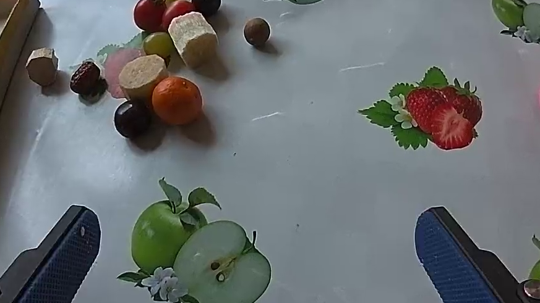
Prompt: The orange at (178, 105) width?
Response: 1.4 inches

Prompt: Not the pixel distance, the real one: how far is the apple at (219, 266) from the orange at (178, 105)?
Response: 4.4 inches

